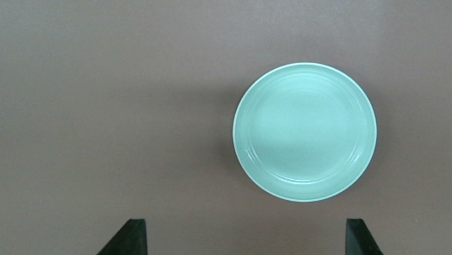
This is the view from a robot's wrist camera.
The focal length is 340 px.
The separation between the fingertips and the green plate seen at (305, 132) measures 326 millimetres.
